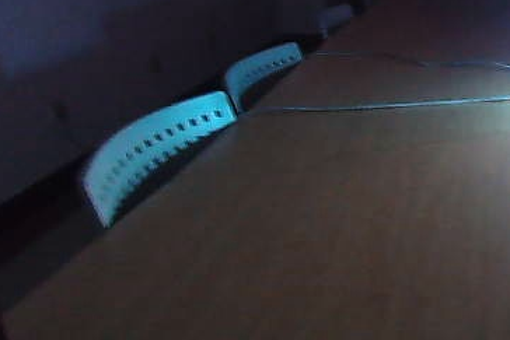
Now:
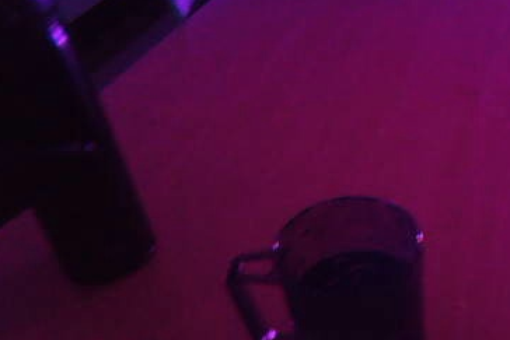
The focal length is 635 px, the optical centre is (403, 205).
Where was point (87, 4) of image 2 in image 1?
[1, 199]
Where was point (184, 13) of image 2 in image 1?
[105, 223]
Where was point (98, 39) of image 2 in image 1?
[9, 234]
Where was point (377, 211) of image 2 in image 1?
out of view
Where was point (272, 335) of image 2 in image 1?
out of view
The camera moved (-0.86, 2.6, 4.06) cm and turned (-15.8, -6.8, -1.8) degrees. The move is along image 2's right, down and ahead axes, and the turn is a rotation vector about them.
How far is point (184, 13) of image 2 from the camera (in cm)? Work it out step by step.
Match in image 1: (105, 223)
Lens distortion: small
Without the rotation = (105, 223) rotated by (15.8, 6.8, 1.8) degrees = (187, 40)
Parallax in y = 40 - 13 = 27 px
Pixels from centre = 40 - 205 = -165 px
Depth = (focal length × move down - pixels from centre × move ahead) / parallax = (635 × 2.6 - (-165) × 4.06) / 27 = (1651 - (-669.9)) / 27 = 2320.9 / 27 = 86.0 cm
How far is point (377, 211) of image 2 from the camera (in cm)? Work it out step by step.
Match in image 1: out of view, so can't triangulate
Estimated depth ≈ 35.7 cm
